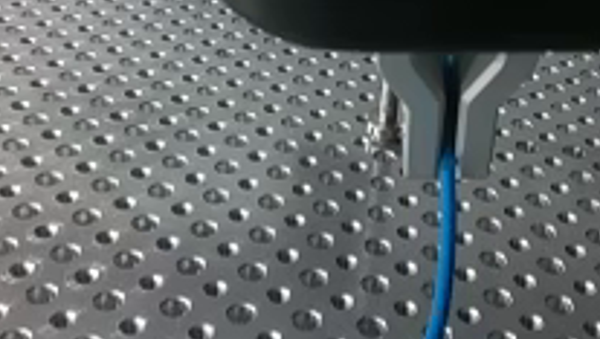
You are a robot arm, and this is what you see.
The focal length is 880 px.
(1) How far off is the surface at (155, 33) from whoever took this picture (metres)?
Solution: I'd estimate 0.445 m.
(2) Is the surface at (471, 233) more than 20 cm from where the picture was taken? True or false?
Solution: True.
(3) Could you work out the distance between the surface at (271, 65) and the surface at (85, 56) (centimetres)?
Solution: It's about 8.6 cm.
